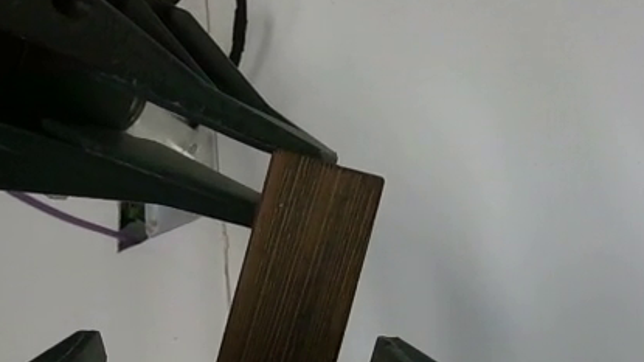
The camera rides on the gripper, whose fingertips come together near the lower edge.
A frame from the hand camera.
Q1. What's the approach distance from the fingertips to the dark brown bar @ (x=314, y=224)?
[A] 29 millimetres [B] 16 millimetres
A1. [A]

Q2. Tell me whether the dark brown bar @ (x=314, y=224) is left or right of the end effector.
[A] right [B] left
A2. [A]

